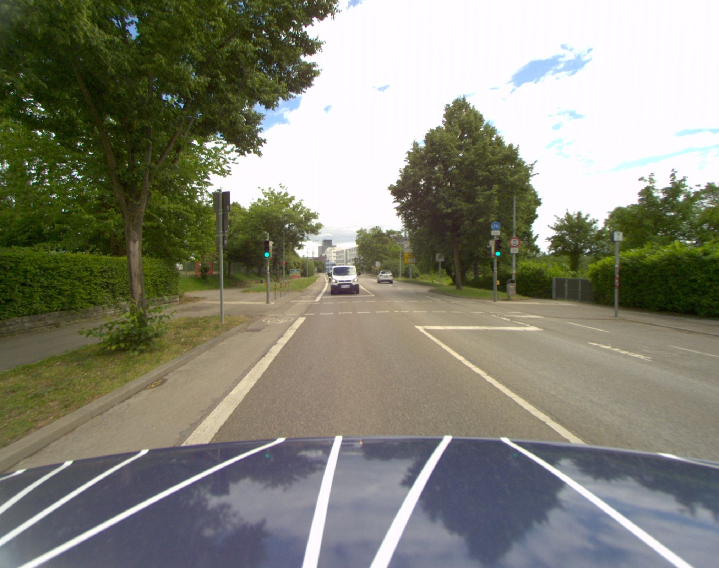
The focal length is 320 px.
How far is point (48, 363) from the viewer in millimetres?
5746

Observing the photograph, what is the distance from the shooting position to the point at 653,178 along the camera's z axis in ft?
112

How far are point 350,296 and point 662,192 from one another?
3531 centimetres

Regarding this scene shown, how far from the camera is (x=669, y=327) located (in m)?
10.4

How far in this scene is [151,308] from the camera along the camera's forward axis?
615 cm

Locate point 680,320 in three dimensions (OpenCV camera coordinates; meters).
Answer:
(10.72, 1.20, 11.76)

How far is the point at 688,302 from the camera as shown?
1198cm

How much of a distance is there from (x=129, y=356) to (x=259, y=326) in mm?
4296

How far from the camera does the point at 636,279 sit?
1477 cm

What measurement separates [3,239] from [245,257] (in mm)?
28040

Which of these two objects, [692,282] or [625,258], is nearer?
[692,282]

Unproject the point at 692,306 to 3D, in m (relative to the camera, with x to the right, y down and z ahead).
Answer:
(11.25, 0.76, 11.92)

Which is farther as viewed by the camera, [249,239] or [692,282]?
[249,239]

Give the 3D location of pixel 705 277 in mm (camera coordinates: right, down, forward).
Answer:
(10978, -248, 11180)

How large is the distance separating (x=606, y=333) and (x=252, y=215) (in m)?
29.0

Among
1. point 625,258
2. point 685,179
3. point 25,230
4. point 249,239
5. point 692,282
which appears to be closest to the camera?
point 692,282

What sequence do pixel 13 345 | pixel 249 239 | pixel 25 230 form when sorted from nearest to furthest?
pixel 13 345 → pixel 25 230 → pixel 249 239

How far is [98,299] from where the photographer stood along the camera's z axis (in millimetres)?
9533

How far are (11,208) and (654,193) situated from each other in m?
50.3

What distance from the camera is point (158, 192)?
6.78 meters

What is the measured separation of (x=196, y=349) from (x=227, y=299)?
41.8 ft

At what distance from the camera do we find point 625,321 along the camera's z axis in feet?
37.8

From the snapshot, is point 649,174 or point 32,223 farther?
point 649,174
